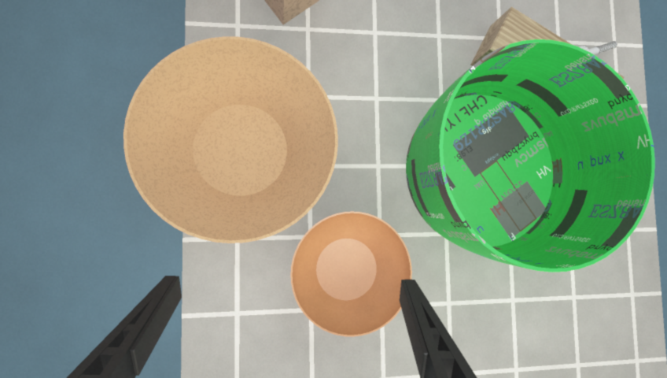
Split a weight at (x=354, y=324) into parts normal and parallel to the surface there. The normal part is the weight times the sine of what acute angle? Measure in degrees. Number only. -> 35
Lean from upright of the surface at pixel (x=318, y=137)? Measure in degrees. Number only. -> 35
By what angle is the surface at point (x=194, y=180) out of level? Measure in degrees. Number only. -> 53
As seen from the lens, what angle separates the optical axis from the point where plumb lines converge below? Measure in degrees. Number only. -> 9
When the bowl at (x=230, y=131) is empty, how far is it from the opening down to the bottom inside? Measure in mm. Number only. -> 41
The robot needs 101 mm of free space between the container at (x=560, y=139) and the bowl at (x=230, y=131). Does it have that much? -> nope
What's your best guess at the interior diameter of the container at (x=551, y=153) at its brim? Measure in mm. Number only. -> 130
